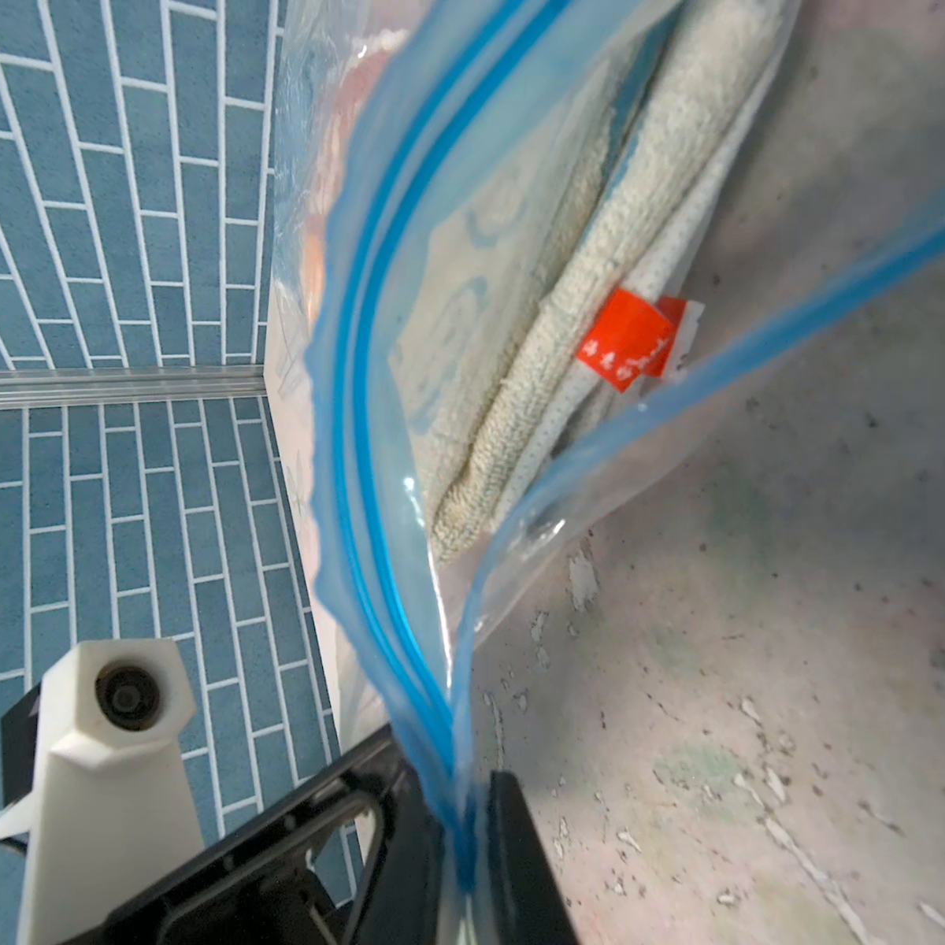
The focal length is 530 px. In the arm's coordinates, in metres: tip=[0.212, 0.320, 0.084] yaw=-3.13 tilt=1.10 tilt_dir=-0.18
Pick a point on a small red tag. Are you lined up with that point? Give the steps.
Small red tag: at (624, 346)
Spot straight below the gripper: (746, 670)
Error right in the image ≈ -0.023 m
Error up in the image ≈ 0.070 m
Image right, in the arm's axes = (cos(yaw), sin(yaw)) = (cos(-3.13), sin(-3.13)) = (-1.000, -0.012)
Image up, in the arm's axes = (-sin(yaw), cos(yaw)) = (0.012, -1.000)
Move = error right × image right + error up × image up = -0.023 × (-1.000, -0.012) + 0.070 × (0.012, -1.000) = (0.024, -0.070) m
Target = tip + move = (0.212, 0.320) + (0.024, -0.070) = (0.236, 0.250) m
Distance to move = √(0.024² + (-0.070)²) = 0.074 m
Lined up (within 0.02 m)? 0.074 ≥ 0.02, so no
